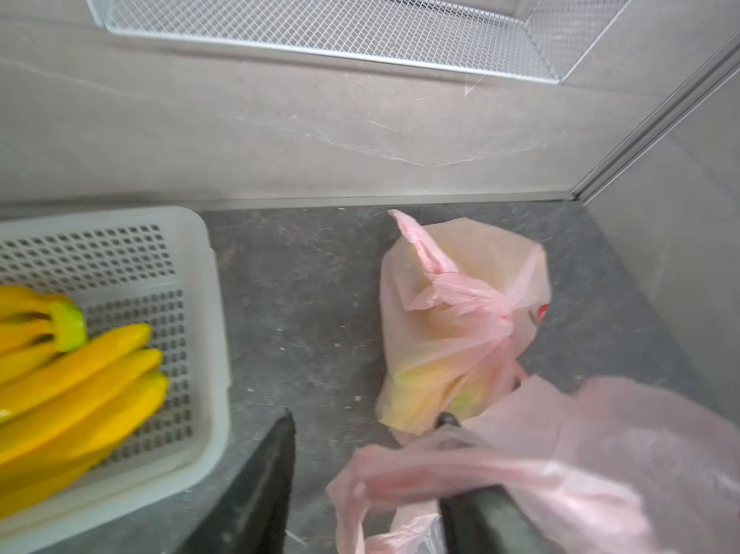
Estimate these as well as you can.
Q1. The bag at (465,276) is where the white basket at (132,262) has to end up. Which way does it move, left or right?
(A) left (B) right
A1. B

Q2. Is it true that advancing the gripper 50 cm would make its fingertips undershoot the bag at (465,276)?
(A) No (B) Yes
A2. A

